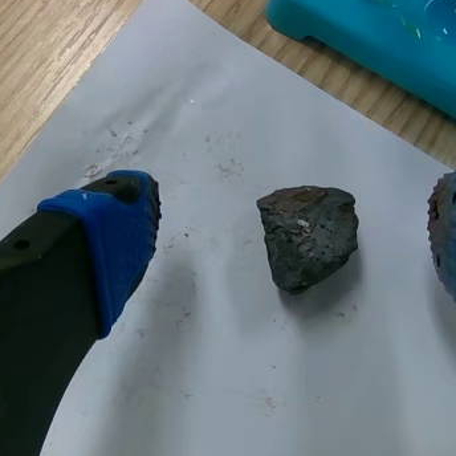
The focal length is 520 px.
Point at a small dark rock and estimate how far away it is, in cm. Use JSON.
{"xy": [309, 236], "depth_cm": 11.8}
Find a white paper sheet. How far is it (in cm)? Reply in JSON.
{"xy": [219, 145], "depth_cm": 14.2}
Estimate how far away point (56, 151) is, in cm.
13.7
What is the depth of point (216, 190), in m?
0.139
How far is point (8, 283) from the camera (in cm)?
7.5
